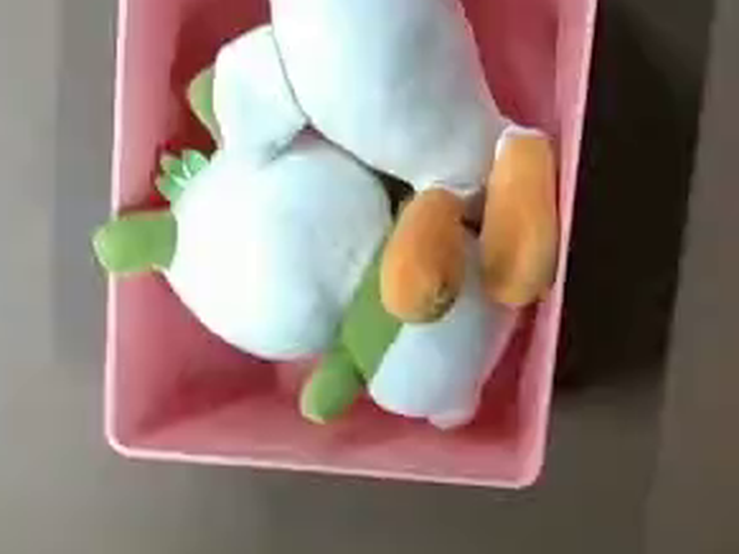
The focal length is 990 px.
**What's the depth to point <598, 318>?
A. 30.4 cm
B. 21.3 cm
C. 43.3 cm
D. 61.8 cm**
D. 61.8 cm

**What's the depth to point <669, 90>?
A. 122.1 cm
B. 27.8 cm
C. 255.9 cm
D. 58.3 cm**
D. 58.3 cm

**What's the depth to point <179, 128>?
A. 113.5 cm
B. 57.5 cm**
B. 57.5 cm

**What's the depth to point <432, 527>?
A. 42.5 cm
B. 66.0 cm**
B. 66.0 cm

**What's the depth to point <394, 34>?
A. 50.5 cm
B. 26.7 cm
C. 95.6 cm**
A. 50.5 cm

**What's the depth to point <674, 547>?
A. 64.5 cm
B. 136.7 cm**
A. 64.5 cm

